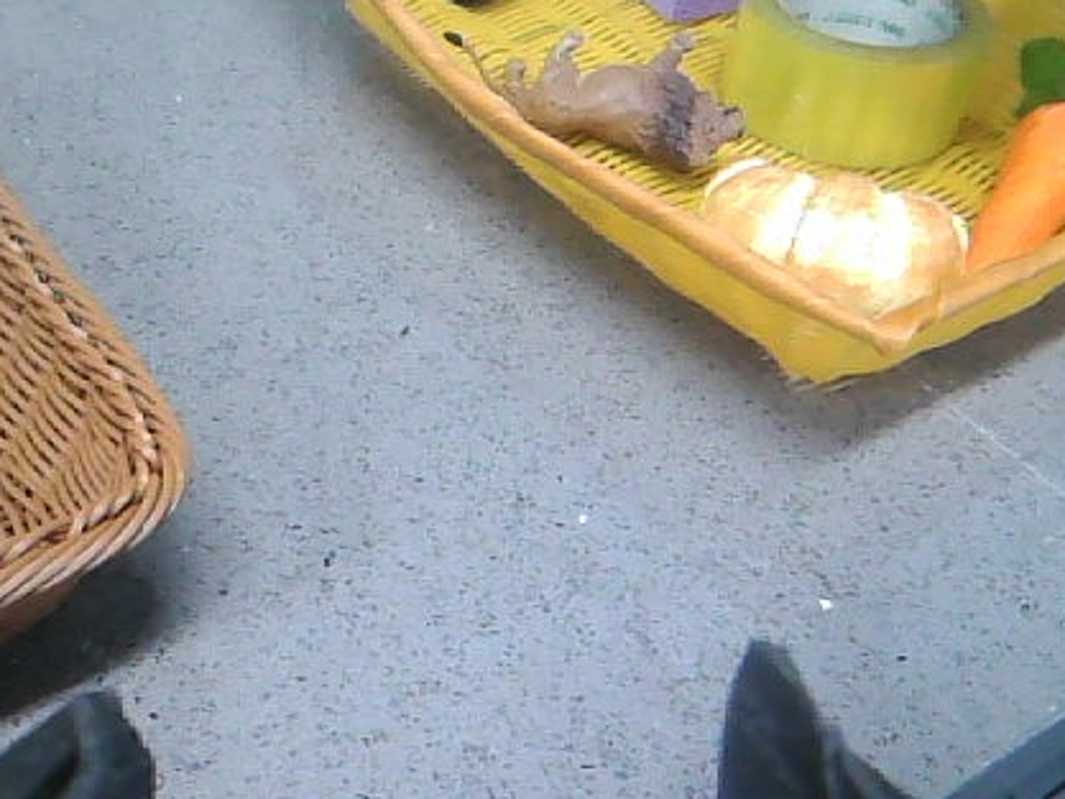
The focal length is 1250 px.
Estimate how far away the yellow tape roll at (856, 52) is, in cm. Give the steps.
Actual span: about 10.4 cm
Edge pixels: (736, 22), (969, 97)
Apparent span = sqrt((969 - 736)^2 + (97 - 22)^2) = 245 px
Distance = focal length * actual span / apparent span = 1250 * 10.4 / 245 = 53.1 cm
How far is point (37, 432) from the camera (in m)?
0.372
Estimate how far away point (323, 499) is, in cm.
40.7
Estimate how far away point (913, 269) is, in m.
0.436
